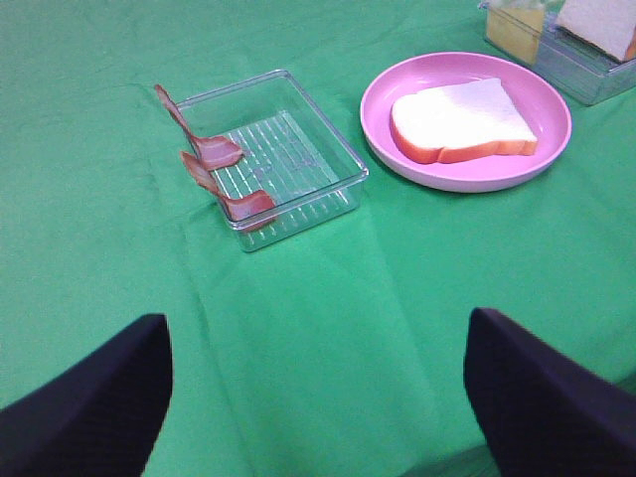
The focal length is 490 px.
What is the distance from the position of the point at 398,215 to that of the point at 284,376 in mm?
184

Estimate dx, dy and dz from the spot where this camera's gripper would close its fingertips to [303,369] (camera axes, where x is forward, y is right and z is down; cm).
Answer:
(25.0, -0.9, 8.3)

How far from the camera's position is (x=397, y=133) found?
50.7cm

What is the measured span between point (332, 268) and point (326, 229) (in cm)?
4.5

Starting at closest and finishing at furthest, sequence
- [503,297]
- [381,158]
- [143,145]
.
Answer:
[503,297]
[381,158]
[143,145]

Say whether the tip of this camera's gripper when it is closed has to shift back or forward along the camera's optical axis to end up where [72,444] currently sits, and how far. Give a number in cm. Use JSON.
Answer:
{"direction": "back", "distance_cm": 4.6}

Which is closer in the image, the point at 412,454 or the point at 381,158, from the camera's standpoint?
the point at 412,454

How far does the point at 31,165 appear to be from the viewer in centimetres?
53.6

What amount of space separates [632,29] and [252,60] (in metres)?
0.455

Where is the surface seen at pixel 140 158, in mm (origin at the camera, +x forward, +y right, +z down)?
(533, -190, -63)

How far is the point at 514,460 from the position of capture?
97 millimetres

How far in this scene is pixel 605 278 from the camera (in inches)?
16.04

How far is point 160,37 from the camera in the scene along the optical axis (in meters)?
0.696

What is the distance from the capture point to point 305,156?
520 millimetres

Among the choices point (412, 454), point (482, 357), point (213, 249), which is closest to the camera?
point (482, 357)

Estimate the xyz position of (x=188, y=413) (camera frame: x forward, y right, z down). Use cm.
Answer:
(35.4, -9.1, 14.1)

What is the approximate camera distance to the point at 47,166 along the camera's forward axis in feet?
1.749

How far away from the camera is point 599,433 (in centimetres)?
6.9

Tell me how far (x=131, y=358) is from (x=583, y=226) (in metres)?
0.443

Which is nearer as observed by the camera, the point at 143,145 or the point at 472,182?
the point at 472,182

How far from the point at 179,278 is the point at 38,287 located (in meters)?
0.123

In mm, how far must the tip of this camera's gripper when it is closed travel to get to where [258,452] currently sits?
252

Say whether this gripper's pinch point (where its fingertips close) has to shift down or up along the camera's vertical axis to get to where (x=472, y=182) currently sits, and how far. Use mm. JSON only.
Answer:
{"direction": "up", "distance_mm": 63}

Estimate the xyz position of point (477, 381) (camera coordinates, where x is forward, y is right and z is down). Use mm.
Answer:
(113, 37, 38)

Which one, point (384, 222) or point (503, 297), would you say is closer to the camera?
point (503, 297)

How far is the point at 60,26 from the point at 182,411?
2.078ft

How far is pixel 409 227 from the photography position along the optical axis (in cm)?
45.3
